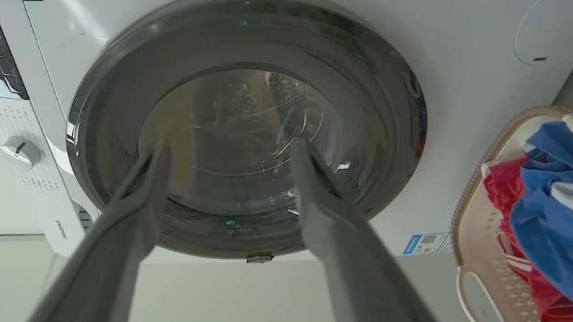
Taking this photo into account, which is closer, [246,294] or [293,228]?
[293,228]

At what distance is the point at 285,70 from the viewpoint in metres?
0.424

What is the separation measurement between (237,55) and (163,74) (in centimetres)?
8.8

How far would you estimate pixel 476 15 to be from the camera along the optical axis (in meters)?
0.448

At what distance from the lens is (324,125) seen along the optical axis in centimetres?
55.7

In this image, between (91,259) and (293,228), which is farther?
(293,228)

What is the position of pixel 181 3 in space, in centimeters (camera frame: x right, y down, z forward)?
(-10.9, -16.5, 34.9)

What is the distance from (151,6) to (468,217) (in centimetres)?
55.5

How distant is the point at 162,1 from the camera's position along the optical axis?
1.192 ft

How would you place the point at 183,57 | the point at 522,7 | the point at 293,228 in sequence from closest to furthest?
the point at 183,57, the point at 522,7, the point at 293,228

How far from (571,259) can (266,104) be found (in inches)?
15.86

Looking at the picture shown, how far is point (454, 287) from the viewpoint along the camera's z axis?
90.9 cm

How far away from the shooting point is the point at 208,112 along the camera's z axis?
0.510 metres

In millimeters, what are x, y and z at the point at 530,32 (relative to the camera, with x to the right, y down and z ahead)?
(303, -161, 480)

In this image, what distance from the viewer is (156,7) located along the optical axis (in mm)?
366

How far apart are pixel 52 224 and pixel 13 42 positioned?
0.385 metres

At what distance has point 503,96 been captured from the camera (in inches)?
21.42

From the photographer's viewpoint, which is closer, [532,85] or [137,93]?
[137,93]

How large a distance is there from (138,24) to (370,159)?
1.167 feet

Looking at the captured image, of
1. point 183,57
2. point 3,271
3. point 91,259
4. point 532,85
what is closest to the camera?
point 91,259

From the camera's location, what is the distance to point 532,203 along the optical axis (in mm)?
505

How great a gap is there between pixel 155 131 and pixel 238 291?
109.9 centimetres

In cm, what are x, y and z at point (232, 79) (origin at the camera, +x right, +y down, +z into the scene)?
(-7.4, -11.2, 47.3)
